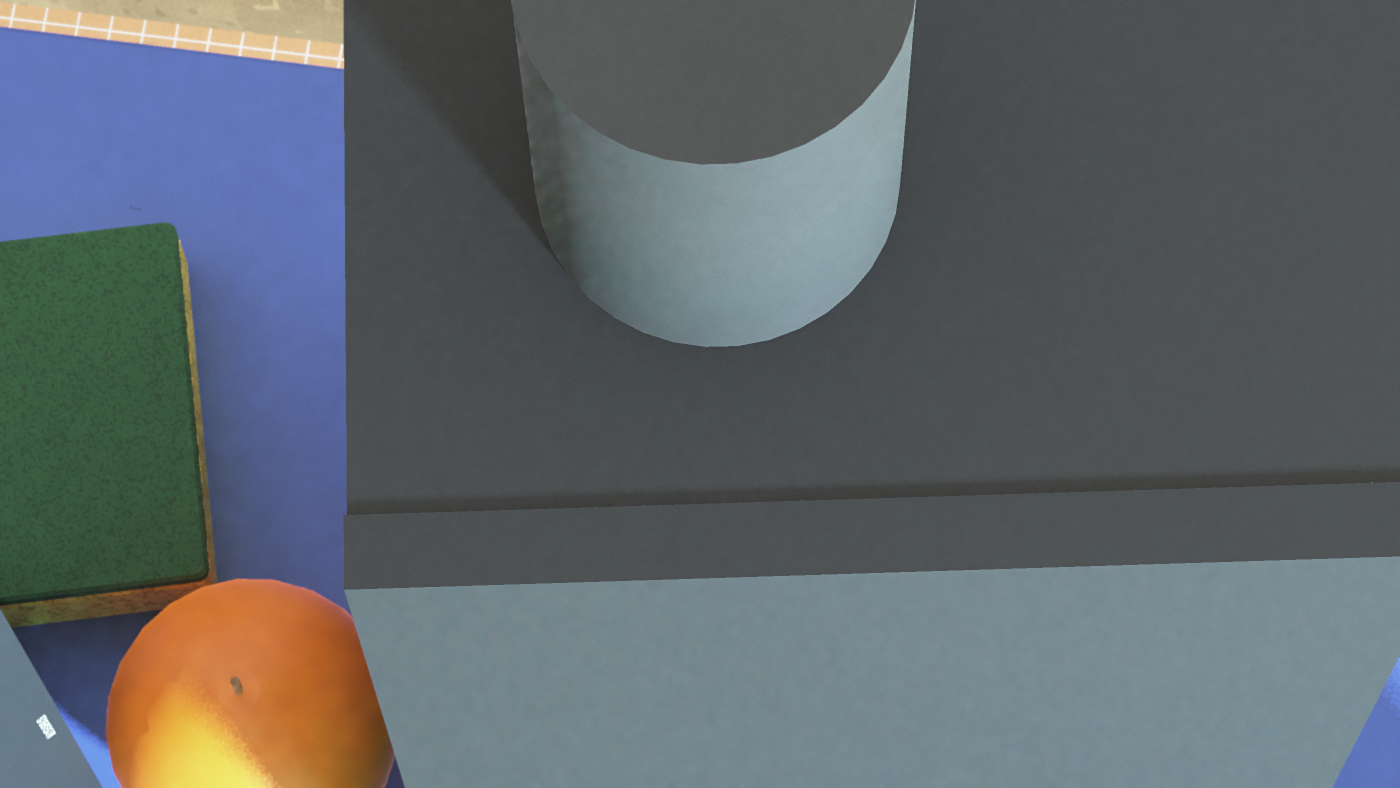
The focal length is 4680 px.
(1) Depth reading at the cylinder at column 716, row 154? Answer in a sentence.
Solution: From the viewpoint of this photo, the cylinder at column 716, row 154 is 70.5 cm away.
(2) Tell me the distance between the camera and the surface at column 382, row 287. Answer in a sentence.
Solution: Measured from the camera, the surface at column 382, row 287 is 79.1 cm away.
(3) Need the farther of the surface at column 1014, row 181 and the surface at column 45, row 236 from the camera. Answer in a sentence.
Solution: Between the surface at column 1014, row 181 and the surface at column 45, row 236, the object deeper in the scene is the surface at column 45, row 236.
